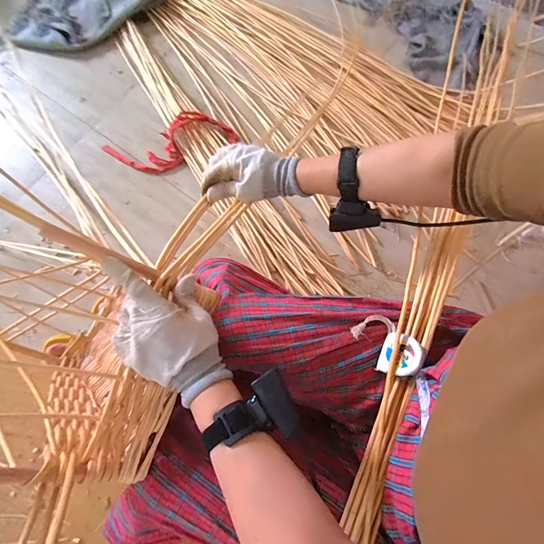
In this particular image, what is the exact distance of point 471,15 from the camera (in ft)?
3.66

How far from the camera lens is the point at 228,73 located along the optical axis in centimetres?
109.8

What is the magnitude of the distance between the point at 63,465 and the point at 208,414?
167 mm

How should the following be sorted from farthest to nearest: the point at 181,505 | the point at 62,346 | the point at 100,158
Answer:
the point at 100,158
the point at 62,346
the point at 181,505

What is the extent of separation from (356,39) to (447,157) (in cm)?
101.0

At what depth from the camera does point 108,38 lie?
1.15 meters

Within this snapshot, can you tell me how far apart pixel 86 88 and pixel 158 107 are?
0.882ft

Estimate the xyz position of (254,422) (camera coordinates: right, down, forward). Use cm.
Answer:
(-1.8, 16.0, 34.6)

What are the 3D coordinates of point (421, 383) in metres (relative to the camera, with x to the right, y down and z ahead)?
(0.180, 0.134, 0.393)

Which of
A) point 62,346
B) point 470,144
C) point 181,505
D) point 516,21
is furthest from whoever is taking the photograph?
point 516,21

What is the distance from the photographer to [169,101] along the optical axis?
41.60 inches

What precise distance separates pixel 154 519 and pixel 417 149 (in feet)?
1.73

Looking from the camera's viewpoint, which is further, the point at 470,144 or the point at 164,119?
the point at 164,119

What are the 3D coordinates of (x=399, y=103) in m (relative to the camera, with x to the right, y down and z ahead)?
(0.401, -0.529, 1.023)

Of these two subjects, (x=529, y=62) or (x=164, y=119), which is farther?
(x=529, y=62)

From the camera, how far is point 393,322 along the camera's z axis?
1.463 ft

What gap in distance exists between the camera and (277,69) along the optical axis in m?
1.07

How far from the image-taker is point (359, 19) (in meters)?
1.15

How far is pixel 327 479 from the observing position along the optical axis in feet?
1.40

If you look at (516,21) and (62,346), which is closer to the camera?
(62,346)

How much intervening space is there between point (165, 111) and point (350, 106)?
1.930 ft

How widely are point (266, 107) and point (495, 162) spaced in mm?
887

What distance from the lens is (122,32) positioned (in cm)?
113.8
